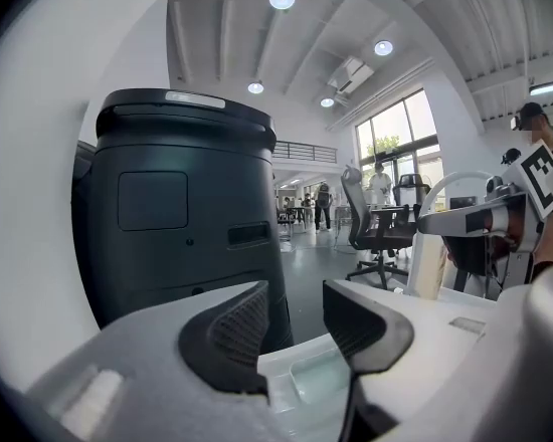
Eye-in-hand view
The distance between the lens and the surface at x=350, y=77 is 3.05 m.
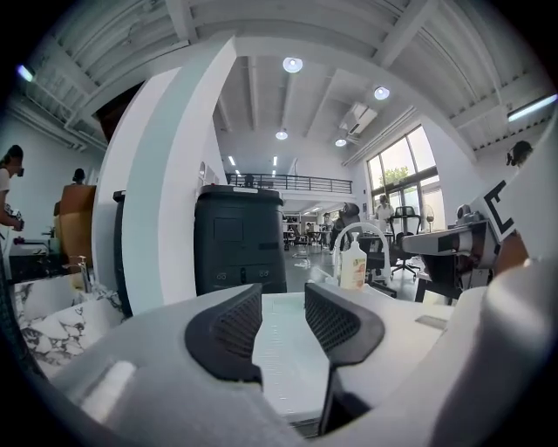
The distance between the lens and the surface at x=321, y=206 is 6.22 m.
